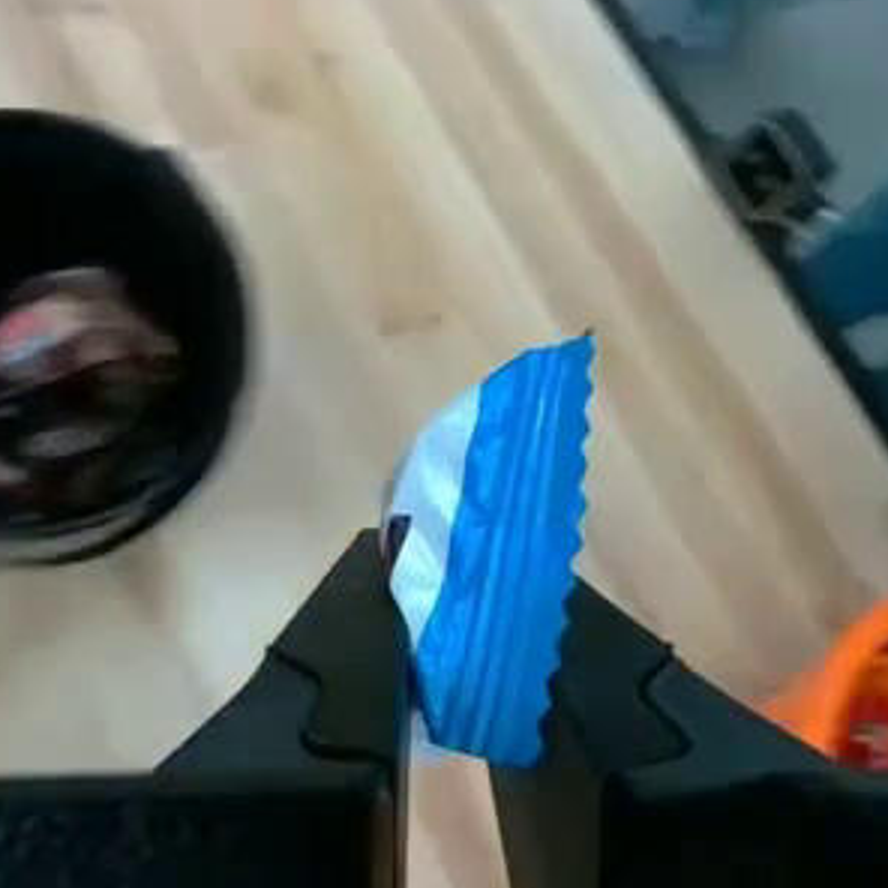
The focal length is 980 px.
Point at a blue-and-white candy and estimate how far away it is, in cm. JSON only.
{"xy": [493, 553], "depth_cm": 7.7}
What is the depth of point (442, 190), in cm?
50.3
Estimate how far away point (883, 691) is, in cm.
39.5
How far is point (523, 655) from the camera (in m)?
0.074
